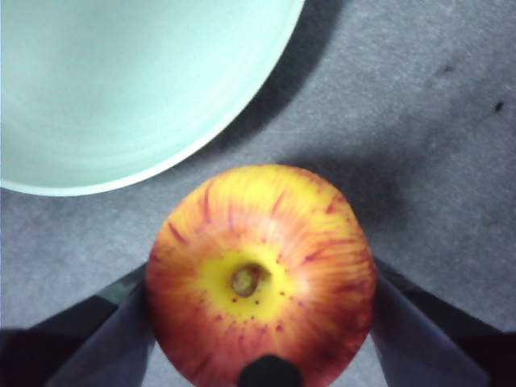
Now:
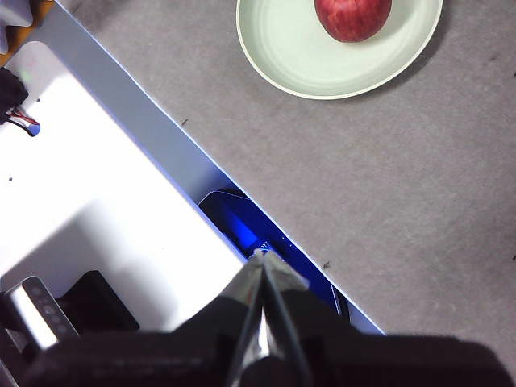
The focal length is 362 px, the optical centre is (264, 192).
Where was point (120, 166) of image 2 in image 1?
out of view
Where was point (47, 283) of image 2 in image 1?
out of view
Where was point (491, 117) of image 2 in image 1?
[449, 210]
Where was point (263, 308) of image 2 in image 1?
on the gripper
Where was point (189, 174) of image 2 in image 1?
hidden
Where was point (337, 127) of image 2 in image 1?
[130, 240]
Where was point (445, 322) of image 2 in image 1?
out of view
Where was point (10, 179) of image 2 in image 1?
out of view
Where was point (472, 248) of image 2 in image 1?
out of view
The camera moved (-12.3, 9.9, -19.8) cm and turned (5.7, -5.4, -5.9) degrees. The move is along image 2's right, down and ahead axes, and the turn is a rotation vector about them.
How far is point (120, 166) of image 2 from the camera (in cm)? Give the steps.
Match in image 1: out of view, so can't triangulate
Depth by eye ≈ 41.7 cm
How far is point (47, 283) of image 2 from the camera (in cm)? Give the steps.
Match in image 1: out of view, so can't triangulate
Depth by eye ≈ 42.3 cm
